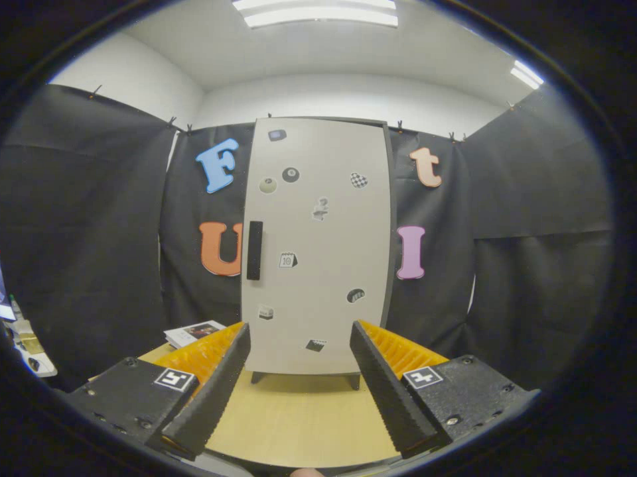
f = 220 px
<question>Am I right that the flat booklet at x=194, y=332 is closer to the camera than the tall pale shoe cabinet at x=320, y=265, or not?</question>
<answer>No</answer>
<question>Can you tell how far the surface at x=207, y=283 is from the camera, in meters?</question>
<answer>1.028 m</answer>
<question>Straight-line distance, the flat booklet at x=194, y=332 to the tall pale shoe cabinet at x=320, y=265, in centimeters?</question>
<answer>59.6 cm</answer>
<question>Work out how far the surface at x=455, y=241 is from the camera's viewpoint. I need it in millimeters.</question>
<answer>1038 mm</answer>
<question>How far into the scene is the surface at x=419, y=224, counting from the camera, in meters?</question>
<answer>1.055 m</answer>
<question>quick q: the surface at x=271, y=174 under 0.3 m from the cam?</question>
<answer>No</answer>
